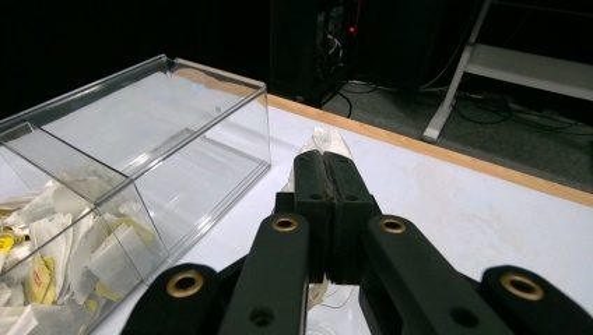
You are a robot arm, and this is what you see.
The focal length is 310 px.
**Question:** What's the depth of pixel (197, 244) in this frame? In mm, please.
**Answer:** 295 millimeters or so.

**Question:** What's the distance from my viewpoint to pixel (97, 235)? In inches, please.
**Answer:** Somewhere near 7.9 inches.

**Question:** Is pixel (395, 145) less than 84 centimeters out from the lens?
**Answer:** Yes.

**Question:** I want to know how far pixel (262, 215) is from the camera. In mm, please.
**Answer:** It's roughly 322 millimeters from the lens.

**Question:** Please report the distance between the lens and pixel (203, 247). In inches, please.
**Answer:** I'd say 11.5 inches.

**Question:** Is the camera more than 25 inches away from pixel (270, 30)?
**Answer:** Yes.

